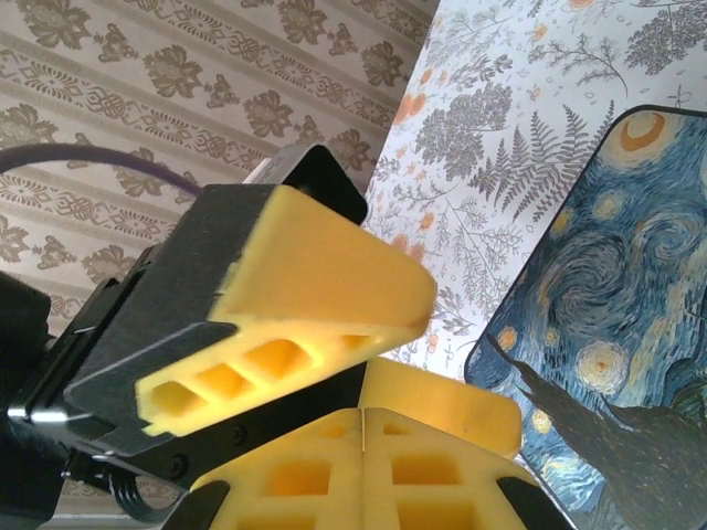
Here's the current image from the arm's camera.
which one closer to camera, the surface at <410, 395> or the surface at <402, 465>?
surface at <402, 465>

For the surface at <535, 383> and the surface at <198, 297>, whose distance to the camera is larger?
surface at <535, 383>

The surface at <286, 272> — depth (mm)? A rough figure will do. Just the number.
76

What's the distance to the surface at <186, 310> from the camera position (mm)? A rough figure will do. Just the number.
75

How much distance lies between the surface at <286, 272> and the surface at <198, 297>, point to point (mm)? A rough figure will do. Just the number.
16

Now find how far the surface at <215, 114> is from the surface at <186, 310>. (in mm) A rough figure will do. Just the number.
597

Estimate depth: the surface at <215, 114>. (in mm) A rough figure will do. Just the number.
604

